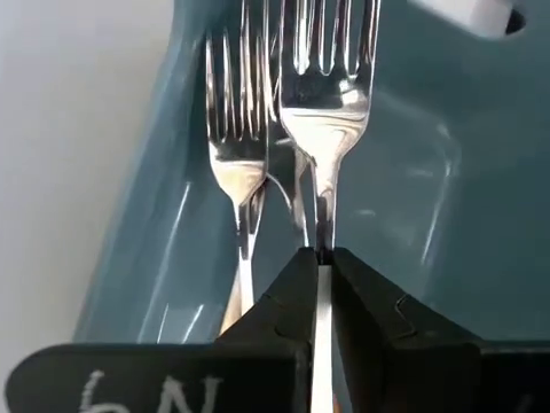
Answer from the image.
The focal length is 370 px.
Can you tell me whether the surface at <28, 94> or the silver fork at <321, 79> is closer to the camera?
silver fork at <321, 79>

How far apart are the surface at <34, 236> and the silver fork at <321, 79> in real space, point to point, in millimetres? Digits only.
121

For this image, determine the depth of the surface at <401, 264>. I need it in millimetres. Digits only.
159

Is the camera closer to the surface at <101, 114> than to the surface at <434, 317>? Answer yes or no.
No.

